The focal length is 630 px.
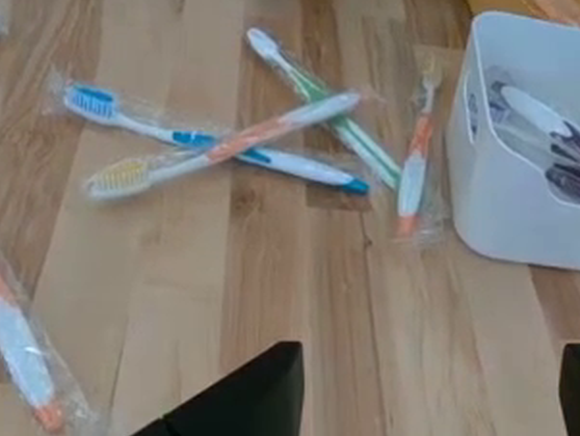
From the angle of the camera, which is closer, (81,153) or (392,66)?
(81,153)

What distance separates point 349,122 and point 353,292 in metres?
0.130

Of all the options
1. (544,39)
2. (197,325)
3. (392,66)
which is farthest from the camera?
(392,66)

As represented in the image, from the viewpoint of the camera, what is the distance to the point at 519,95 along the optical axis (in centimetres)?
38.6

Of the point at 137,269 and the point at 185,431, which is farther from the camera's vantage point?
the point at 137,269

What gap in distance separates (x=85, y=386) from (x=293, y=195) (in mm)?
155

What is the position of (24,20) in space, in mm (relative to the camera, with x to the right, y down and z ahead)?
(-174, -130, 452)

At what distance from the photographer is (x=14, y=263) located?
322 millimetres

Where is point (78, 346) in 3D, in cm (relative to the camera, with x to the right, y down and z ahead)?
(-9.5, 5.9, 29.5)

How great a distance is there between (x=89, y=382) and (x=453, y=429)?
167 millimetres

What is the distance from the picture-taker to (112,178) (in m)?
0.365

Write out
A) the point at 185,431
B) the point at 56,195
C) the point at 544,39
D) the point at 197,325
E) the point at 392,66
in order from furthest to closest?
1. the point at 392,66
2. the point at 544,39
3. the point at 56,195
4. the point at 197,325
5. the point at 185,431

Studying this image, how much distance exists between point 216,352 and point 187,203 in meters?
0.095

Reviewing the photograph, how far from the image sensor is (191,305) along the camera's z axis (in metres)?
0.316

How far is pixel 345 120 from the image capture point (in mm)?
413

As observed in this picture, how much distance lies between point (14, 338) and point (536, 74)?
335mm

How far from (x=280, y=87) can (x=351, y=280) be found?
0.164 metres

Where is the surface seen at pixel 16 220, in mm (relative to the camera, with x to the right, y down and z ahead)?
(-138, 2, 340)

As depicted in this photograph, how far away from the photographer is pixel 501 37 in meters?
0.382

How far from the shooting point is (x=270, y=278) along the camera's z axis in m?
0.332

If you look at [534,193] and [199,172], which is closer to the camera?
[534,193]

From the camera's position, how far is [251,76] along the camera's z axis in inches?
17.43

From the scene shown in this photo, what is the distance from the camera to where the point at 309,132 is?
41.2 centimetres
